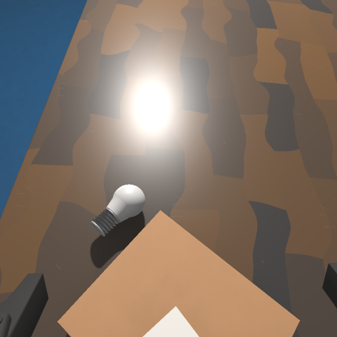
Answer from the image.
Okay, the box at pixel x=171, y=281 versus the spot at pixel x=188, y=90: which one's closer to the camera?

the box at pixel x=171, y=281

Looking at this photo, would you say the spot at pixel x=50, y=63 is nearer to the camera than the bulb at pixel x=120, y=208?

no

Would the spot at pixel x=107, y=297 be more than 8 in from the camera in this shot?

yes

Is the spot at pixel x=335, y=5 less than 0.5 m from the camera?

no

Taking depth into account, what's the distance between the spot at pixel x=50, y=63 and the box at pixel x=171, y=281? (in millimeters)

~2029 mm

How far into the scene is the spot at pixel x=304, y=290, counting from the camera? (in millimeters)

~344 mm

